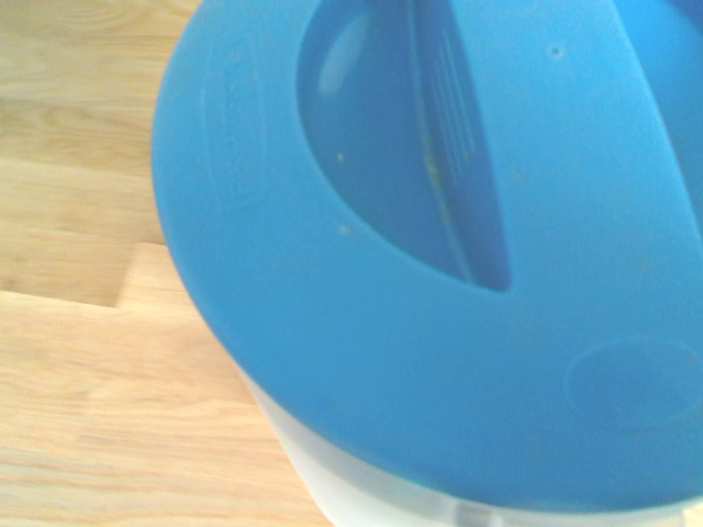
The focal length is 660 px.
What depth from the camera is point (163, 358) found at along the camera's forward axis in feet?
1.481

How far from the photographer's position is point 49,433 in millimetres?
434

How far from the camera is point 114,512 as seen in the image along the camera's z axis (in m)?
0.415

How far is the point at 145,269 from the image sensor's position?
47.5cm

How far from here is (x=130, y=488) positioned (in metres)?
0.420

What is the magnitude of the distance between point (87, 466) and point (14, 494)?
0.047 m

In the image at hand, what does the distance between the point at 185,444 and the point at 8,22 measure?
0.389 m

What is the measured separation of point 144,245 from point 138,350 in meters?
0.078

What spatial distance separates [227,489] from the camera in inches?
16.53

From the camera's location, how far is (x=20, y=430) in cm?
43.5

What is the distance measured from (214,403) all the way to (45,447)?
11.0 cm

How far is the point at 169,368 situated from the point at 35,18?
0.328m

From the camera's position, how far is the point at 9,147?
520 mm

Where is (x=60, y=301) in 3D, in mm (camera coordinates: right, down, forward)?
(-203, 30, 467)

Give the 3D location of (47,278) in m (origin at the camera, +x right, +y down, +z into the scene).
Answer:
(-0.216, 0.014, 0.475)

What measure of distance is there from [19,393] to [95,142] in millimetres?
194

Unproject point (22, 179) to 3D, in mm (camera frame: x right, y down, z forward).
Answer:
(-250, -59, 509)

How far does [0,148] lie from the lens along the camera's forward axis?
20.45 inches
